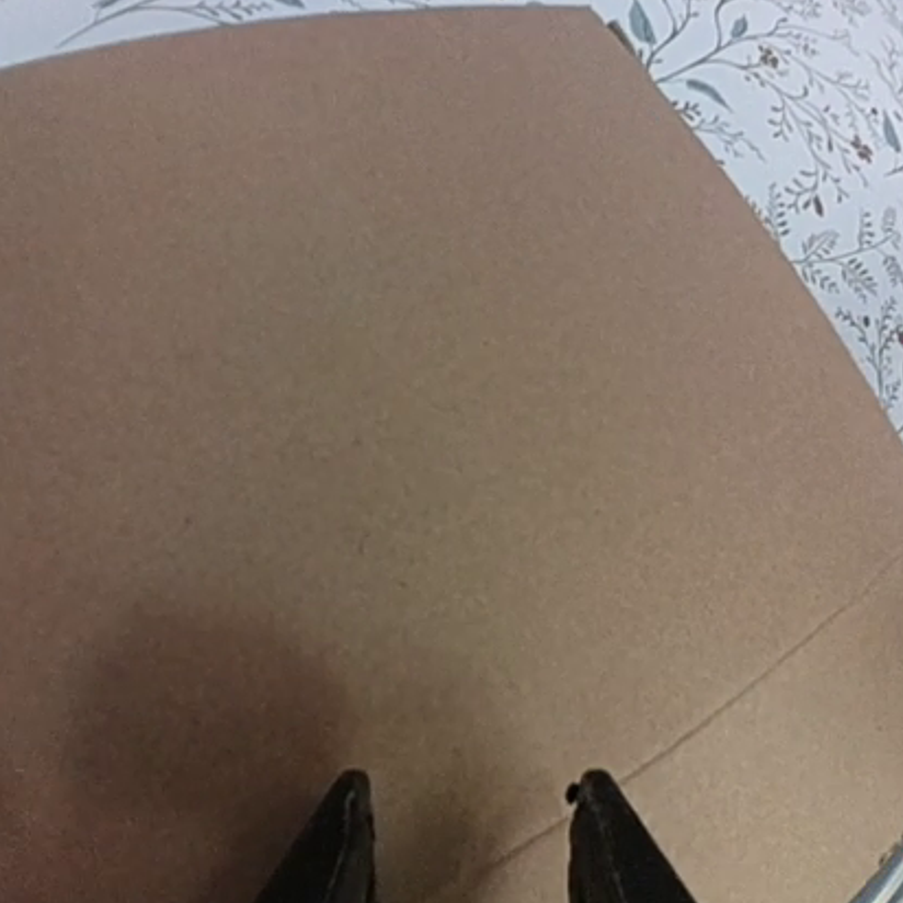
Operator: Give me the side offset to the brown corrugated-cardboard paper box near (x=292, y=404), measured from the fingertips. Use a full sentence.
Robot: The left-right offset of the brown corrugated-cardboard paper box with respect to the end effector is 3.0 cm to the left.
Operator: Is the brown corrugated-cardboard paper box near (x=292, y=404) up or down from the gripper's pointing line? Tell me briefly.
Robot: Move the gripper up.
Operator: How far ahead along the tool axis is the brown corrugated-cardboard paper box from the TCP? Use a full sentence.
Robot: In the gripper's forward direction, the gap from the tips to the brown corrugated-cardboard paper box measures 5.0 cm.
